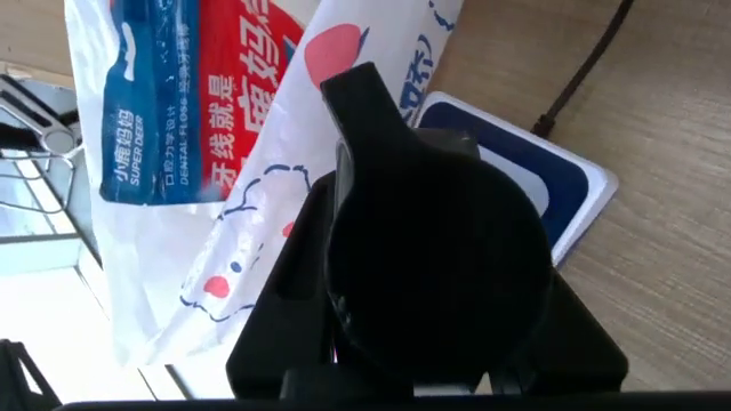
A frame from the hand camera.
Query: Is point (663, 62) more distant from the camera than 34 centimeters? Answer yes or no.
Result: no
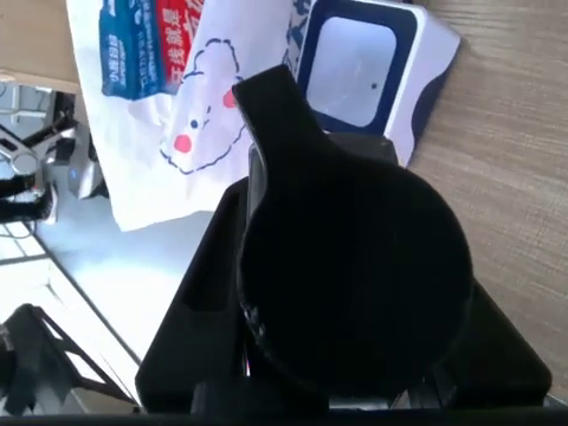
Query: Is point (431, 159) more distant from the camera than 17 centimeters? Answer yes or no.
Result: yes
